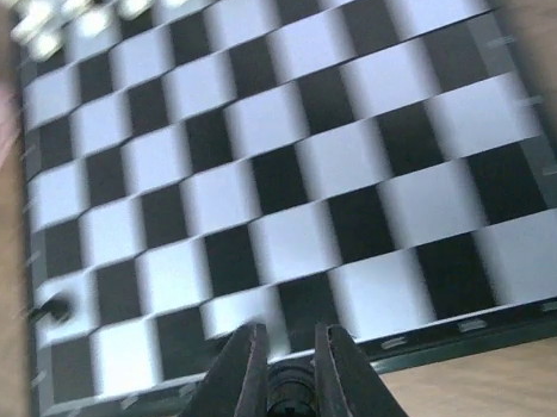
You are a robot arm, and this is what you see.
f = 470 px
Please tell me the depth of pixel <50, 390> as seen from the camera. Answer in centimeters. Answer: 23.7 centimeters
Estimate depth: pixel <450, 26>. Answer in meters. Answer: 0.213 meters
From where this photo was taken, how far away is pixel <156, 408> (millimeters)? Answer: 218 millimeters
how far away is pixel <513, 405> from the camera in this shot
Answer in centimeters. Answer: 19.0 centimeters
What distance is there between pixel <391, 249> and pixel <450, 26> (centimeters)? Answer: 10.9 centimeters
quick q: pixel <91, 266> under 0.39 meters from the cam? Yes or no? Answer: yes
